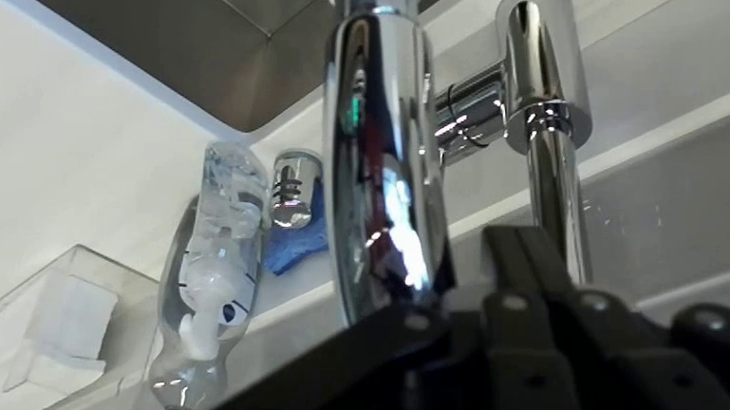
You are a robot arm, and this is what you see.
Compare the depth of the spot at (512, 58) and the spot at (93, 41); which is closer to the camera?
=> The spot at (512, 58).
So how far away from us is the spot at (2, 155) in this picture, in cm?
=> 65.7 centimetres.
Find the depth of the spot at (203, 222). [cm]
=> 59.6 centimetres.
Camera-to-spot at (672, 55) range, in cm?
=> 43.2 centimetres.
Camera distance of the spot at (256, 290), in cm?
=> 65.5 centimetres.
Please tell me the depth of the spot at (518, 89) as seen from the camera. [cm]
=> 43.9 centimetres.
